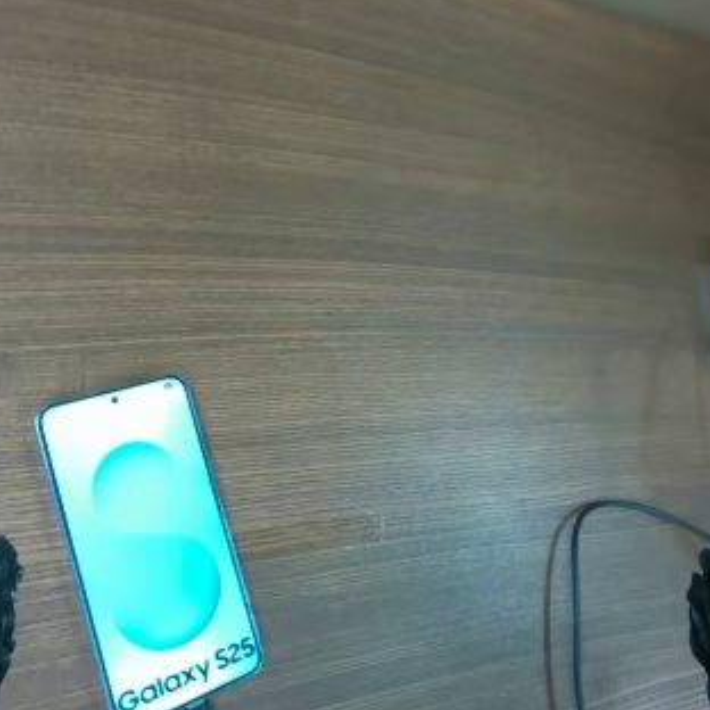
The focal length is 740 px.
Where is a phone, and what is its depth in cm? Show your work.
Position in the image: (144, 519)
Edges: (75, 571), (227, 531)
Span in the image = √((227 − 75)² + (571 − 531)²) = 157 px
Actual span ≈ 6.8 cm
Distance from the camera = focal length × actual span ÷ span in the image = 740 × 6.8 ÷ 157 = 32.1 cm
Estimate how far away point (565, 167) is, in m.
0.536
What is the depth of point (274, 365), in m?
0.391
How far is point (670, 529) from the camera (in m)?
0.508
